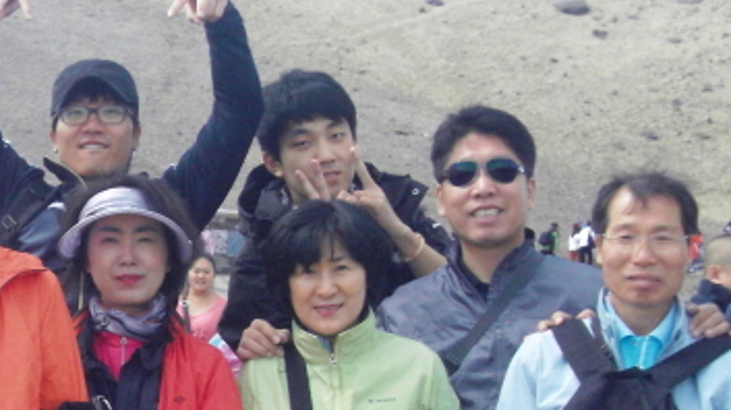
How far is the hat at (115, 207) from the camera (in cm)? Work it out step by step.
Edge pixels: (59, 240), (193, 247)
Actual span ≈ 24.2 cm
Span in the image = √((193 − 59)² + (247 − 240)²) = 134 px
Focal length ≈ 2580 px
Depth = focal length × actual span / span in the image = 2580 × 24.2 / 134 = 465.9 cm
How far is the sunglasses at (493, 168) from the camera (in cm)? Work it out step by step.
Edge pixels: (440, 178), (525, 173)
Actual span ≈ 16.0 cm
Span in the image = √((525 − 440)² + (178 − 173)²) = 85 px
Depth = focal length × actual span / span in the image = 2580 × 16.0 / 85 = 485.6 cm
